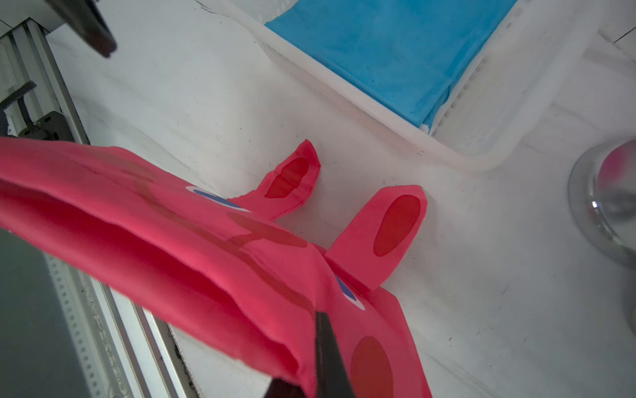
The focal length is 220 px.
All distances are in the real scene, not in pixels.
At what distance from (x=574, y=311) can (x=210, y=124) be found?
515 mm

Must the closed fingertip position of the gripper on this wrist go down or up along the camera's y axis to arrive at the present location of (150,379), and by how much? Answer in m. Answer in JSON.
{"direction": "down", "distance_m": 0.154}

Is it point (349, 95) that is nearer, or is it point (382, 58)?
point (349, 95)

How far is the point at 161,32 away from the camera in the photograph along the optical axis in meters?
0.376

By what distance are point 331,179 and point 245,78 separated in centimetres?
20.2

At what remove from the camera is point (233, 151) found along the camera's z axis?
0.323m

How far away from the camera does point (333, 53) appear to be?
0.863ft

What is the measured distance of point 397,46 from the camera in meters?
0.262

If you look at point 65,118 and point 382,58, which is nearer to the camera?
point 382,58

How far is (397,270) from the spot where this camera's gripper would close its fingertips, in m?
0.212

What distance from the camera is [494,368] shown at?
251 millimetres

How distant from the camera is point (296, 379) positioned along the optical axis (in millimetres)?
61

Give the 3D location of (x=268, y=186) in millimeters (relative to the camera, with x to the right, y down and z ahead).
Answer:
(-58, -17, 300)

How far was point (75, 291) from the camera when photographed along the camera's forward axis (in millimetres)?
300

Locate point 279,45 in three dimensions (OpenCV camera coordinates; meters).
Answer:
(-0.034, -0.152, 0.235)

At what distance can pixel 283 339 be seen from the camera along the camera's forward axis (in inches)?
2.53

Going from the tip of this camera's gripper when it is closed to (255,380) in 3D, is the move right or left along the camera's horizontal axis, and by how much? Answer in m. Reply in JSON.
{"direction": "left", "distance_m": 0.068}

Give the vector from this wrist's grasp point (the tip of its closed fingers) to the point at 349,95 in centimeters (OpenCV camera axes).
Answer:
(3.6, -14.5, 12.0)

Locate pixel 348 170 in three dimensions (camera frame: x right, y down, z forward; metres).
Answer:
(0.050, -0.037, 0.304)

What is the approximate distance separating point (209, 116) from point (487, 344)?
0.457 m

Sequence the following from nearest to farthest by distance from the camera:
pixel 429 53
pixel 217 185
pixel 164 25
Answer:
pixel 429 53 → pixel 217 185 → pixel 164 25

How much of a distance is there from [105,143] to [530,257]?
23.89 inches

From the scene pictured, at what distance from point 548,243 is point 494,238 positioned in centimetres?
6.3

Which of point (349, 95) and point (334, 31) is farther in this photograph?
point (334, 31)

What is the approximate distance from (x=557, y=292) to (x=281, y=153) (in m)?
0.374

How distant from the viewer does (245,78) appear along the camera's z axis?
34.6 centimetres

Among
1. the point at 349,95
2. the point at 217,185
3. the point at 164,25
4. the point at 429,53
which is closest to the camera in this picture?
the point at 349,95
